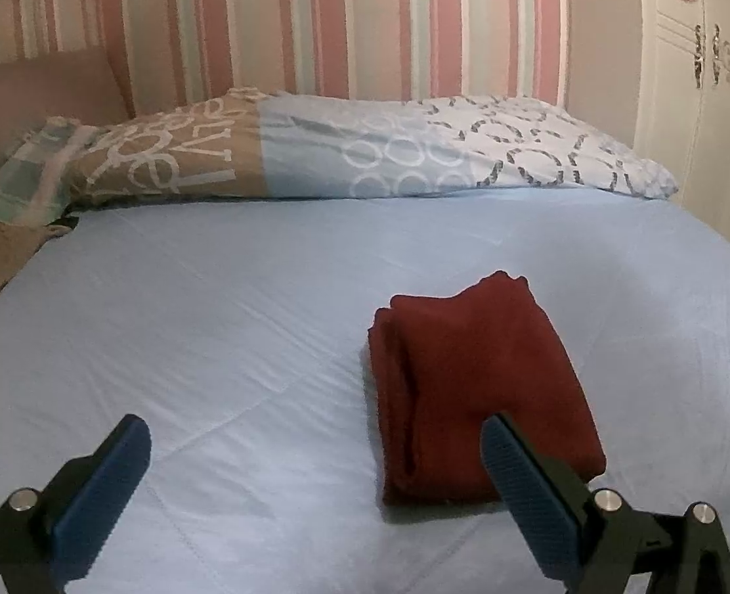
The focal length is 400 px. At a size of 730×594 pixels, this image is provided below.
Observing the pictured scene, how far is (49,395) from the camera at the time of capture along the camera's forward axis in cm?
38.5

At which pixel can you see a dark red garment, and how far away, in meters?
[477, 384], 0.367 meters

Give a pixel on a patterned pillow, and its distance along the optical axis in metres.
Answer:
(346, 154), 0.898 metres

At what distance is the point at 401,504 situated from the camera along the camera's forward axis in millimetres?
321

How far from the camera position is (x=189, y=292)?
593 mm

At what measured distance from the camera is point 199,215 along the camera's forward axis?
0.851 metres

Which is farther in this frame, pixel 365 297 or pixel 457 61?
pixel 457 61

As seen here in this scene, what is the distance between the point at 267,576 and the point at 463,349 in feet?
0.911

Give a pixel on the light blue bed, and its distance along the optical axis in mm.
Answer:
(214, 325), 525 mm

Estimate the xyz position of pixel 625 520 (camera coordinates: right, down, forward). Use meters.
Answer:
(0.055, 0.045, 0.061)

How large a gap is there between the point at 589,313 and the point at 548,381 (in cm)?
26.3

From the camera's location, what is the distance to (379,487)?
338 millimetres

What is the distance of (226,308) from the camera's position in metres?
0.559

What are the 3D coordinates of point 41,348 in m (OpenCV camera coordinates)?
(-0.476, 0.079, 0.456)

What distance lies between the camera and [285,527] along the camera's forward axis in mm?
298

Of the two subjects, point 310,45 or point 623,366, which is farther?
point 310,45

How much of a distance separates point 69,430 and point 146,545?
0.594 feet

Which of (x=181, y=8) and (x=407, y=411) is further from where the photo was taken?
(x=181, y=8)

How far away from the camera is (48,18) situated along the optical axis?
3.252ft

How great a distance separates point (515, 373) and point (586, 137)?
3.682ft
